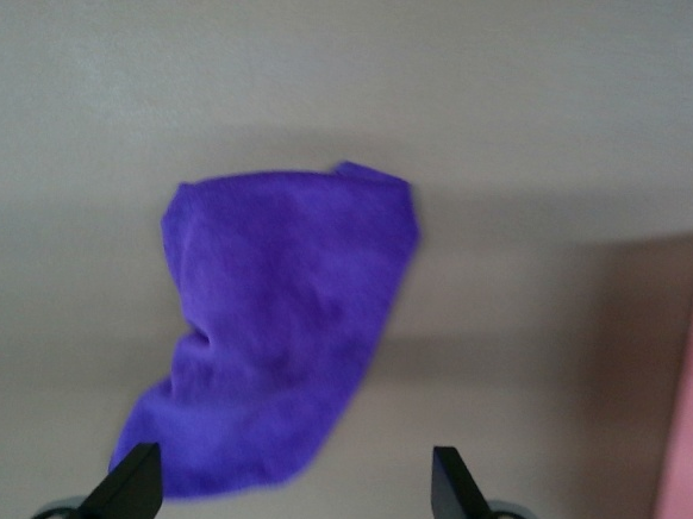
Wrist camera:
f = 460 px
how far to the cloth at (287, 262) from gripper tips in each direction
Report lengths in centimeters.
left: 1.2 cm / up: 6.3 cm / forward: 9.0 cm
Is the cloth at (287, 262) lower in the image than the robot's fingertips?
no
